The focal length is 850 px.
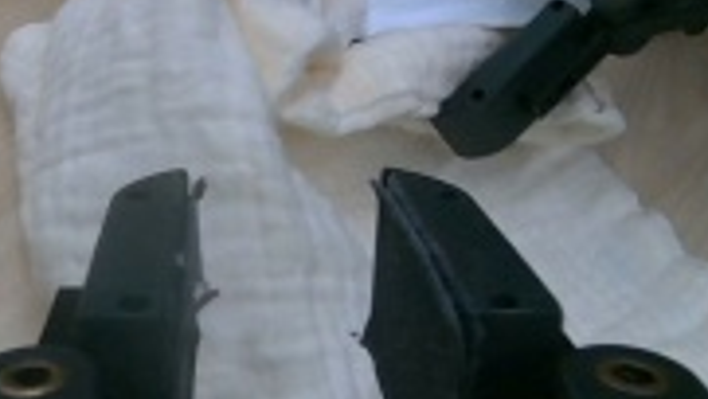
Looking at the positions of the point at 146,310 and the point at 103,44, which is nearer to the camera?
the point at 146,310

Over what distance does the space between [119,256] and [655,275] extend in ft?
0.607

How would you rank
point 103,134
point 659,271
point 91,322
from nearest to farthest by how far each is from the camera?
point 91,322, point 103,134, point 659,271

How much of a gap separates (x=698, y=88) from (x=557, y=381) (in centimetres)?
25.3

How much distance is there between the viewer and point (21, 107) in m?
0.197

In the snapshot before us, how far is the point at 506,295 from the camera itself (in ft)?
0.259

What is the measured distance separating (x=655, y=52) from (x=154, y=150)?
204 mm

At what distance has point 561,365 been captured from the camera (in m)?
0.074

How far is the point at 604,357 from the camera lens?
0.246 feet

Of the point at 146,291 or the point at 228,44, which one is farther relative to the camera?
the point at 228,44

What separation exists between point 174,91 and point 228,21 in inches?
0.86

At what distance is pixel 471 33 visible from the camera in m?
0.211

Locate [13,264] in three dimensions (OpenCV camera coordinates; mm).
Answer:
(-76, 14, 180)

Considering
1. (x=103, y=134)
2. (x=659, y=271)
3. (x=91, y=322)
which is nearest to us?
(x=91, y=322)

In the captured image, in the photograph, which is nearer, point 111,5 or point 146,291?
point 146,291

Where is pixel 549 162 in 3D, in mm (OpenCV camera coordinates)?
(52, -10, 245)

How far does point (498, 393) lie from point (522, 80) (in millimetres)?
136

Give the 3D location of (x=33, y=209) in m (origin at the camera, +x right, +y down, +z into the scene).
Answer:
(-0.070, 0.002, 0.177)

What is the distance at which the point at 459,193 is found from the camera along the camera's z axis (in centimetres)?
10.1

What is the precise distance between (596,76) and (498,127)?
9.7 centimetres

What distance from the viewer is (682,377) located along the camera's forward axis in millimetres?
73

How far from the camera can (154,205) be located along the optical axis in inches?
3.63

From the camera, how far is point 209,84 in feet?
0.544
